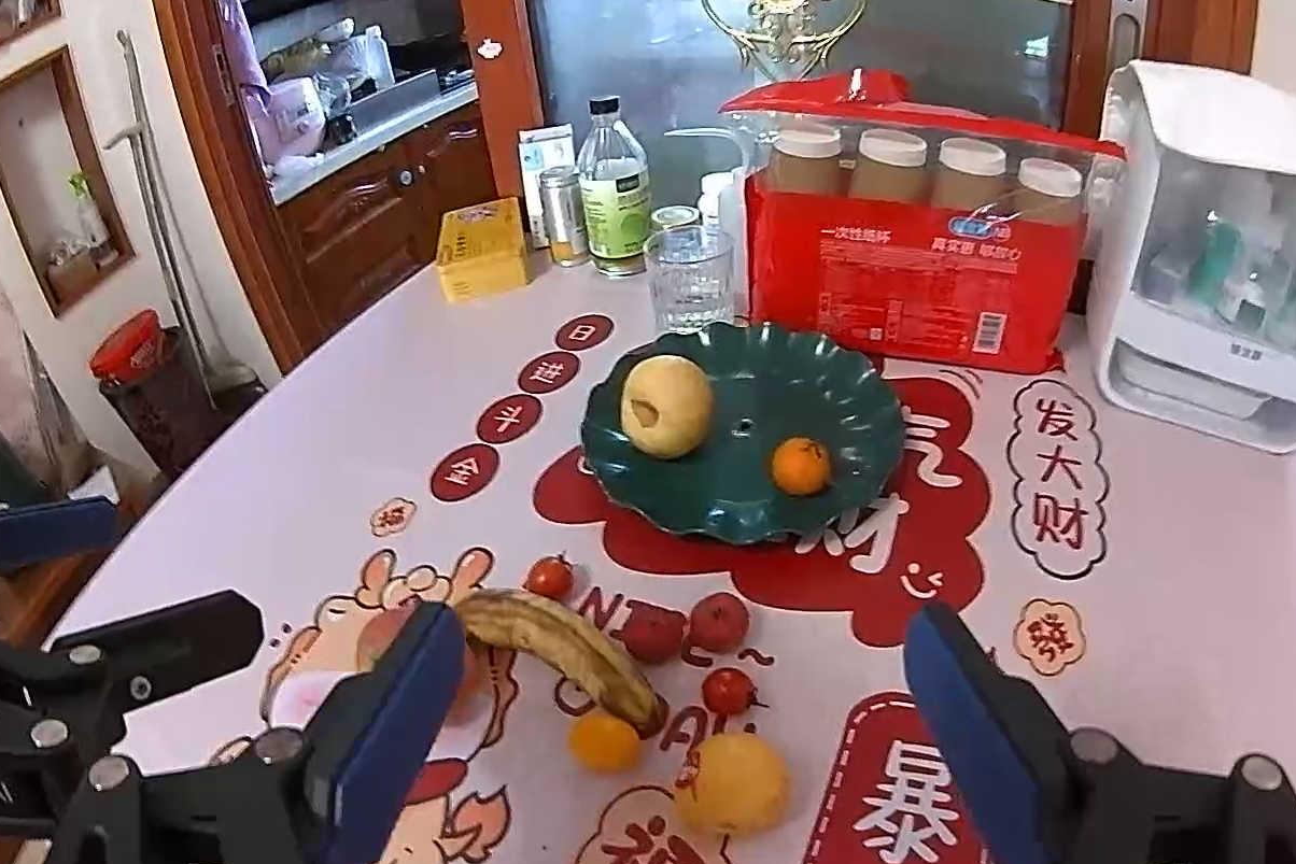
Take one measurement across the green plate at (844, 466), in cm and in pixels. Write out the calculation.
Actual span ≈ 23.6 cm
Opposite edges: (585, 406), (900, 459)
Span in the image = sqrt((900 - 585)^2 + (459 - 406)^2) = 319 px
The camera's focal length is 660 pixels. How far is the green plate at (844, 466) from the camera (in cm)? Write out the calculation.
Distance = focal length * actual span / span in the image = 660 * 23.6 / 319 = 48.8 cm
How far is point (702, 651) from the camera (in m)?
0.368
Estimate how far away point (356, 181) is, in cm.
139.5
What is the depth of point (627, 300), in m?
0.671
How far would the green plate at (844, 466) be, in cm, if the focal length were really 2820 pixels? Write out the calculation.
Distance = focal length * actual span / span in the image = 2820 * 23.6 / 319 = 208.6 cm
